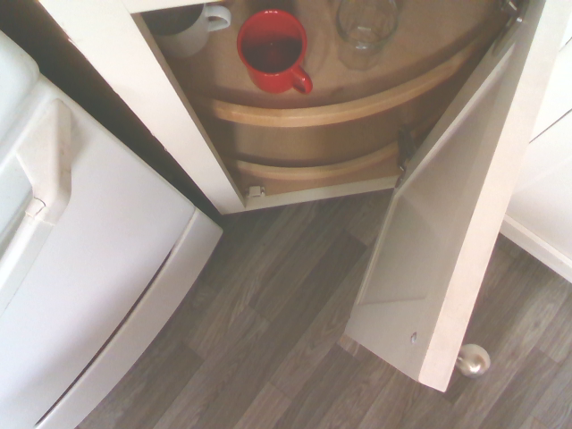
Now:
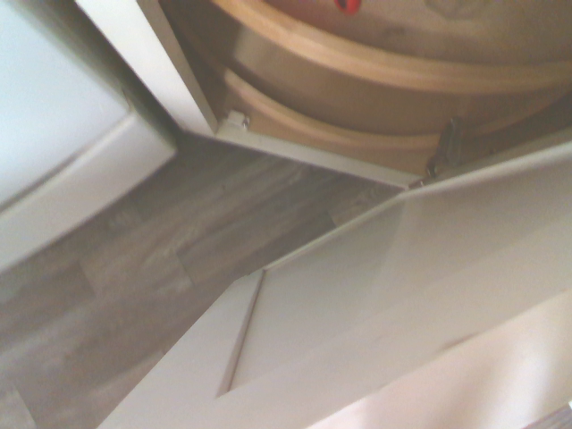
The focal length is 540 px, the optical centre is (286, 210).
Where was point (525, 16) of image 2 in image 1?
[408, 51]
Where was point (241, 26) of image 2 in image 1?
[235, 127]
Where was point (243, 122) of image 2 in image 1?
[261, 191]
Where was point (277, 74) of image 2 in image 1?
[271, 148]
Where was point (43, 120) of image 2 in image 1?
[156, 226]
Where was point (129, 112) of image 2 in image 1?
[194, 208]
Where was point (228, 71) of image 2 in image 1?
[239, 162]
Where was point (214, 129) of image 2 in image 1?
[244, 204]
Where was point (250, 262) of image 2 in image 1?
[305, 289]
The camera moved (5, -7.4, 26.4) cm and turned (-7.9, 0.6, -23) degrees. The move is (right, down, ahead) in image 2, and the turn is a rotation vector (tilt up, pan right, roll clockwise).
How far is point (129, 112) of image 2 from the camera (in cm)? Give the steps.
In image 1: (194, 208)
Lens distortion: small
With the camera's turn undone = (194, 208) rotated by (7.9, -0.6, 23) degrees = (210, 97)
Shift in x = 210 − 129 = 81 px
Pixels from centre = 210 − 286 = -76 px
Depth = (focal length × move right − pixels from centre × move ahead) ÷ shift = (540 × 5 − (-76) × 26.4) ÷ 81 = (2700 − (-2006.4)) ÷ 81 = 4706.4 ÷ 81 = 58.1 cm
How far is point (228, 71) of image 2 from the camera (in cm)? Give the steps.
In image 1: (239, 162)
Lens distortion: small
With the camera's turn undone = (239, 162) rotated by (7.9, -0.6, 23) degrees = (270, 71)
Shift in x = 270 − 228 = 42 px
Pixels from centre = 270 − 286 = -16 px
Depth = (focal length × move right − pixels from centre × move ahead) ÷ shift = (540 × 5 − (-16) × 26.4) ÷ 42 = (2700 − (-422.4)) ÷ 42 = 3122.4 ÷ 42 = 74.3 cm
